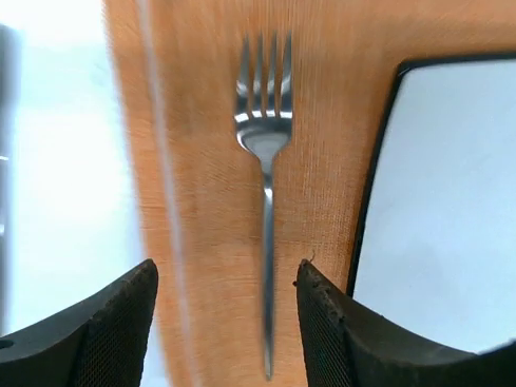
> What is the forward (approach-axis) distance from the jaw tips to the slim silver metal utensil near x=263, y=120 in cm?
Looks like 7.7 cm.
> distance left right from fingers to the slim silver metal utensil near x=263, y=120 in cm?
Roughly 1.6 cm right.
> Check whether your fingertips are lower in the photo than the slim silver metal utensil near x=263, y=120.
Yes.
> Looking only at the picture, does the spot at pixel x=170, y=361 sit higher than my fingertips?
No.
